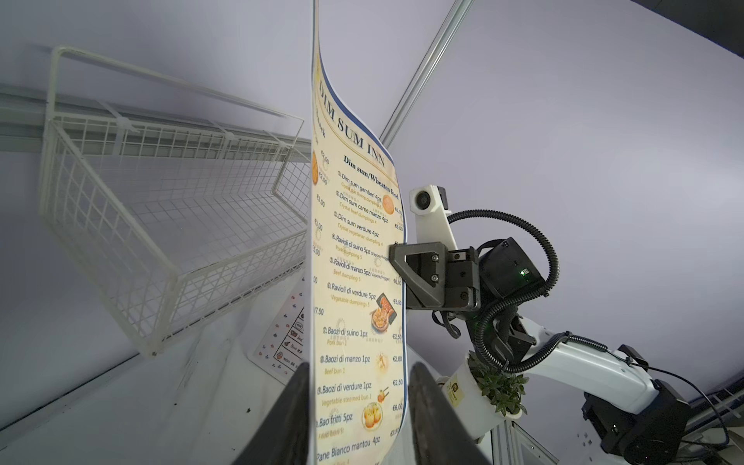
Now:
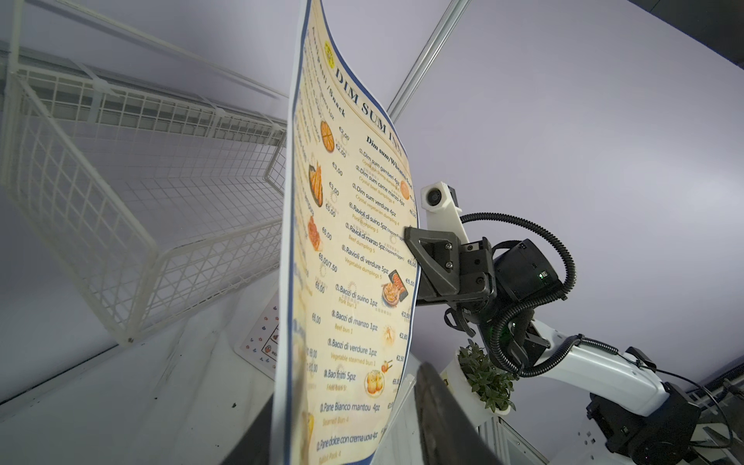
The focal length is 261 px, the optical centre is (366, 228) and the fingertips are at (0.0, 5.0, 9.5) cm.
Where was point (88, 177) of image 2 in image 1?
[115, 210]
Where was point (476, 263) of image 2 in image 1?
[461, 275]
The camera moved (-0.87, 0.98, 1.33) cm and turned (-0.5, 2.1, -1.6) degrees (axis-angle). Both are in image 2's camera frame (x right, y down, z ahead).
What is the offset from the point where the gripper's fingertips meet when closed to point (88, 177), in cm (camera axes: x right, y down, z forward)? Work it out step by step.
Match in image 1: (115, 210)
Lens distortion: small, but non-square pixels can throw off triangulation
Depth by eye ~ 14.5 cm
Right of the camera = (x - centre x) * depth / focal length = (88 - 366) * 14.5 / 261 = -15.4 cm
Down from the camera = (y - centre y) * depth / focal length = (177 - 228) * 14.5 / 261 = -2.8 cm
From the fingertips = (right, down, depth) - fingertips = (-15.4, -2.8, 14.5) - (0.0, 5.0, 9.5) = (-15.4, -7.8, 5.0) cm
Between the fingers? no
